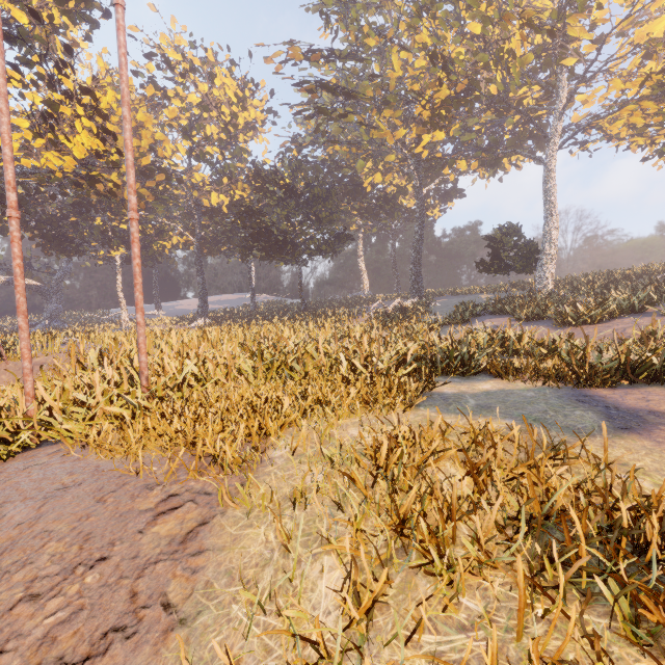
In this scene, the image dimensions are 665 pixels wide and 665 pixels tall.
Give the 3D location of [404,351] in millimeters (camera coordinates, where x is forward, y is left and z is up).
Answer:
(11617, -2523, -672)

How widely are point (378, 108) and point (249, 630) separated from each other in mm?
31798

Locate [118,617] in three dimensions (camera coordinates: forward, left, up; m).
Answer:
(2.54, 1.63, -2.17)

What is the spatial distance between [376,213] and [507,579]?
48.4 metres

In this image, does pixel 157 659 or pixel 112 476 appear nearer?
pixel 157 659

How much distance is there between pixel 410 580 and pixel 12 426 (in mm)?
7815

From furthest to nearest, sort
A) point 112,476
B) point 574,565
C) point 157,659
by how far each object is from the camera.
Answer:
1. point 112,476
2. point 157,659
3. point 574,565

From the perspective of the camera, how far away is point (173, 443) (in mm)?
5191

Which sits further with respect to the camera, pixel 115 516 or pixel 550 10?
pixel 550 10

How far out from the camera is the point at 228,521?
332 centimetres

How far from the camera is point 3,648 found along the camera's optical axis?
2359mm

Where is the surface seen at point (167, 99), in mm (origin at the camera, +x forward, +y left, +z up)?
(41781, 20695, 29312)

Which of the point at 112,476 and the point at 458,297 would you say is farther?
the point at 458,297

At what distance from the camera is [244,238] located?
125 feet

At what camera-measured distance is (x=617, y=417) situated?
5133 millimetres

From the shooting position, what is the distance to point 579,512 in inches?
105

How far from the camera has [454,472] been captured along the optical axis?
3637mm

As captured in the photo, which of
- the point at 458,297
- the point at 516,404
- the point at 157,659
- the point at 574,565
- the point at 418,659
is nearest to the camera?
the point at 418,659

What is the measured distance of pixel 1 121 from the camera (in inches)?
241

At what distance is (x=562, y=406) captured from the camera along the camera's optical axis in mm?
5734

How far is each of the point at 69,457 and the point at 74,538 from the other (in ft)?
8.82

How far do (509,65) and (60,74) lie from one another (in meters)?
29.2

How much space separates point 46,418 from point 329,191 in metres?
37.8
